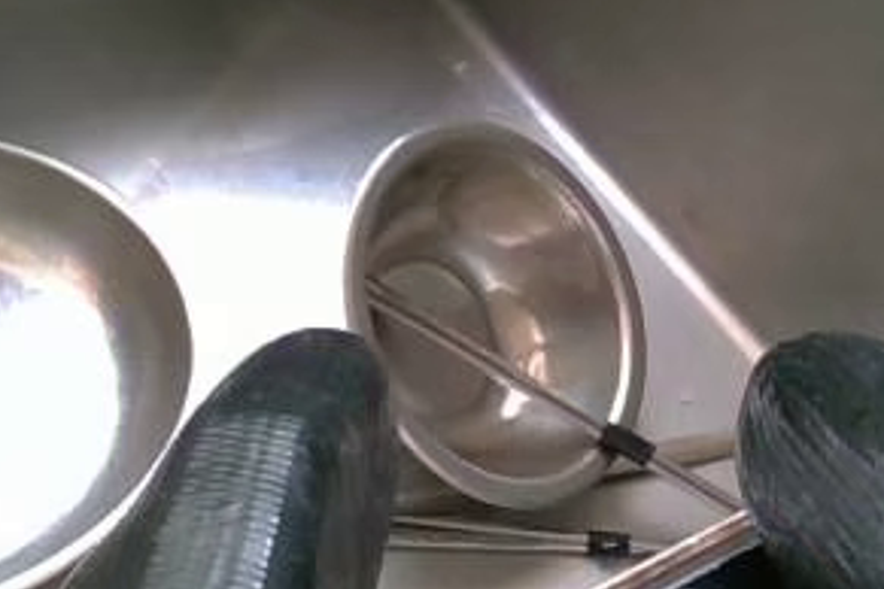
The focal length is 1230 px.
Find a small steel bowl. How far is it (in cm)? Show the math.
Position in the image: (475, 226)
Edge pixels: (417, 133), (578, 490)
Size in the image = sqrt((578 - 417)^2 + (490 - 133)^2) = 392 px
True size ≈ 12.8 cm
Depth = focal length * true size / size in the image = 1230 * 12.8 / 392 = 40.2 cm
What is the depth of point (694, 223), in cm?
48.3
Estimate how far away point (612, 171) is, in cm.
50.8
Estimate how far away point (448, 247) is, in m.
0.425
